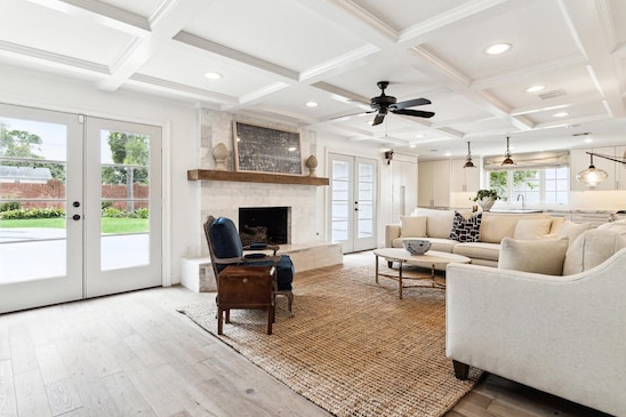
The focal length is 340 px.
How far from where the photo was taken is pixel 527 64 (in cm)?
314

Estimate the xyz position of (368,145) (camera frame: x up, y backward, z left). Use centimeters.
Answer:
(133, -727, -118)

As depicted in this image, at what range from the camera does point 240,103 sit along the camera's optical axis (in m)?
4.38

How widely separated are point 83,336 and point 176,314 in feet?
2.42

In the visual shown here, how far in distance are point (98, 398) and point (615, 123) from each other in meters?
7.19

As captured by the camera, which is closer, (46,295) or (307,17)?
(307,17)

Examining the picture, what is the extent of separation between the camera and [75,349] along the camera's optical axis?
2.55m

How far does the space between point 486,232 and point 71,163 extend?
17.6 feet

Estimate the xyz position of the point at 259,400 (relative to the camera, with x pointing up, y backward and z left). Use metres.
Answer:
(-1.06, -1.90, 0.29)

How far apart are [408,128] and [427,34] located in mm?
3532

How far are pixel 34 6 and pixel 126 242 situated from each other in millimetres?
2461

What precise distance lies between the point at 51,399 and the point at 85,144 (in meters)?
2.69

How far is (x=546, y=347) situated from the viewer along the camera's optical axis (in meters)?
1.68

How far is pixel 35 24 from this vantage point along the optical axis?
2.57m

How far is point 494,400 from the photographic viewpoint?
186cm

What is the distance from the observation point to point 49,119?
3516 mm

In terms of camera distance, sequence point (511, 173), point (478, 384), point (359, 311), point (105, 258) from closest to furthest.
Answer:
point (478, 384), point (359, 311), point (105, 258), point (511, 173)

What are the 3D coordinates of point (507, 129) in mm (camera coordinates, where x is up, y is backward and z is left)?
(1346, -5838, -3331)

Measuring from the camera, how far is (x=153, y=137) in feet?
13.8

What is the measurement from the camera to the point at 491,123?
5.54 m

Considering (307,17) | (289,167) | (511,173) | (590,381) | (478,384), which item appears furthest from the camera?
(511,173)

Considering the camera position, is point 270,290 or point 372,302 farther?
point 372,302

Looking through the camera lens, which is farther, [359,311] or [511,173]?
[511,173]
